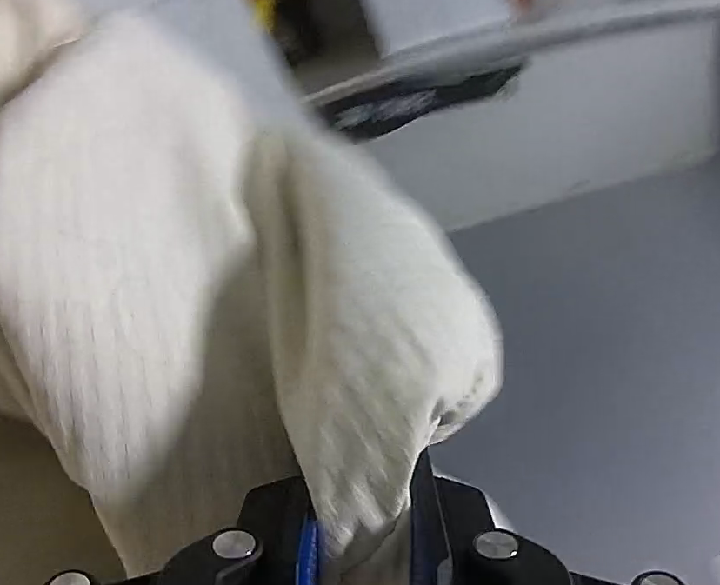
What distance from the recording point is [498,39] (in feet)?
4.625

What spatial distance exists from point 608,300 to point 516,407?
58.7 centimetres

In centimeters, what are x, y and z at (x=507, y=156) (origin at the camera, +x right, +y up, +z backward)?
(63.7, 59.7, -222.3)

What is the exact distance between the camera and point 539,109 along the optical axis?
204.9 centimetres

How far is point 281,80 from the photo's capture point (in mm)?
818

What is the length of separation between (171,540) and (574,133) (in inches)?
93.75

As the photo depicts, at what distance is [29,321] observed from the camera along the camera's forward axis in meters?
0.100

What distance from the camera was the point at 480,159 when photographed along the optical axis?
2.230m

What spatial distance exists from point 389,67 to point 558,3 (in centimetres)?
61.1

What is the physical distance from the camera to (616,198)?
7.489 ft

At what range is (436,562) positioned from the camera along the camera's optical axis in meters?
0.071

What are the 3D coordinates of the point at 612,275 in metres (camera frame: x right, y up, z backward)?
(1.030, 0.075, -2.025)

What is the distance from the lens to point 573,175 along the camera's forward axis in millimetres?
2301

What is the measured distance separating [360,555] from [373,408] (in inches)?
1.07

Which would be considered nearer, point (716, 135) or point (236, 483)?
point (236, 483)

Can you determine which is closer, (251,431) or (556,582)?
(556,582)

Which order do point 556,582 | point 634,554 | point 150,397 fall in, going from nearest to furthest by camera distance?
point 556,582 < point 150,397 < point 634,554

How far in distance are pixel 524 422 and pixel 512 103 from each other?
125.2 centimetres

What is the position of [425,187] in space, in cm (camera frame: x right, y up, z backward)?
(28.8, 46.4, -232.5)

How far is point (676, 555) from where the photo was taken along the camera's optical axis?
4.108 ft

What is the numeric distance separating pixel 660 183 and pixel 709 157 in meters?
0.363

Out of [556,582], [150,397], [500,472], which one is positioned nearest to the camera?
[556,582]

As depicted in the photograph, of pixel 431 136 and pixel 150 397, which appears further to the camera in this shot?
pixel 431 136
